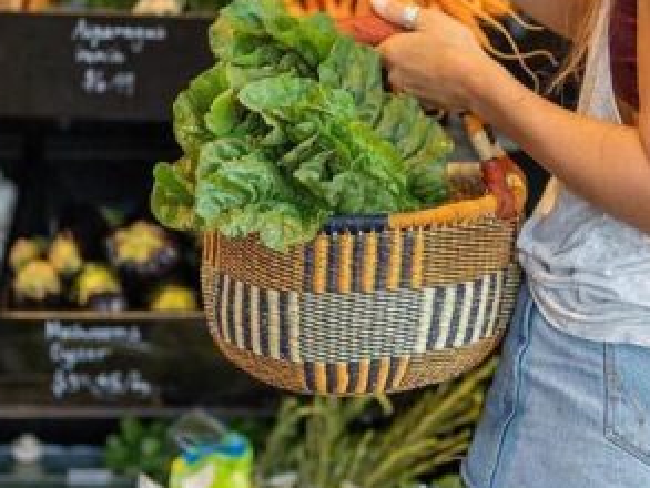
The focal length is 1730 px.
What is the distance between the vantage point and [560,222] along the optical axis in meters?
1.86

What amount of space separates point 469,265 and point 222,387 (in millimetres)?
1075

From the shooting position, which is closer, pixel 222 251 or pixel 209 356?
pixel 222 251

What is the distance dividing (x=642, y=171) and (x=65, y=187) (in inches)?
74.0

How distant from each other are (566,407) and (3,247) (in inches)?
61.1

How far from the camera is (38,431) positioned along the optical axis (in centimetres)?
339

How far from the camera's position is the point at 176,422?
3.09 metres

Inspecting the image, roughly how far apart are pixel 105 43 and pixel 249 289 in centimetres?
97

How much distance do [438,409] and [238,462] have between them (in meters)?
0.35

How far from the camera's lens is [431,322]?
1.88 m

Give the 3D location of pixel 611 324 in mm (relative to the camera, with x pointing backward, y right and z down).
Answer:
(-1769, 292, 83)

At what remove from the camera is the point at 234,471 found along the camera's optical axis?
2917mm

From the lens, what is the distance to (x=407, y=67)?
1.89 metres

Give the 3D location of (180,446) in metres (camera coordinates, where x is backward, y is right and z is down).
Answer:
(-3.02, -0.25, 0.35)

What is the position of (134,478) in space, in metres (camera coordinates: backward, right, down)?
(-3.08, -0.34, 0.41)

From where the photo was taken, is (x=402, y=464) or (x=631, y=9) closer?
(x=631, y=9)

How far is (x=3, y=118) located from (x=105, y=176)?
225 mm

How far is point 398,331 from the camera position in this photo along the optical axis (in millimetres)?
1863

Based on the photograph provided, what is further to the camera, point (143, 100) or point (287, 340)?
point (143, 100)

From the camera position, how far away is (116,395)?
286cm

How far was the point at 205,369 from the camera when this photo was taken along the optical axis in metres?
2.86
